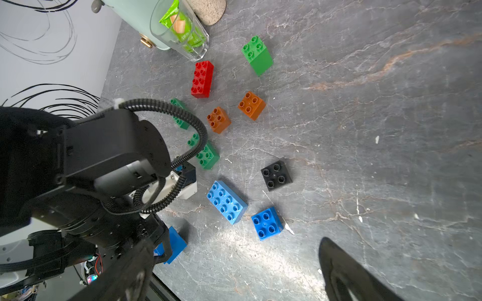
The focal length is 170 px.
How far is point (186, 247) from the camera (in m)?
0.31
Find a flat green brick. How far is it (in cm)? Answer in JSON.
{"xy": [207, 156], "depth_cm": 29.8}
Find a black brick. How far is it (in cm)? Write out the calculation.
Location: (276, 176)
Opposite edges: (264, 179), (288, 170)
Apparent size = √((288 - 264)² + (179 - 170)²) = 26 px
Real size ≈ 3.5 cm
Depth = focal length · real size / apparent size = 170 · 3.5 / 26 = 22.9 cm
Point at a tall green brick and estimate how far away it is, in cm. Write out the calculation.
Location: (256, 55)
Opposite edges: (248, 61), (267, 49)
Apparent size = √((267 - 248)² + (61 - 49)²) = 22 px
Real size ≈ 3.3 cm
Depth = focal length · real size / apparent size = 170 · 3.3 / 22 = 25.5 cm
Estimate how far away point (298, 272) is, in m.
0.22
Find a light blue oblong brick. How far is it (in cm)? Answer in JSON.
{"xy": [226, 202], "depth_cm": 26.0}
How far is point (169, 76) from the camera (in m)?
0.41
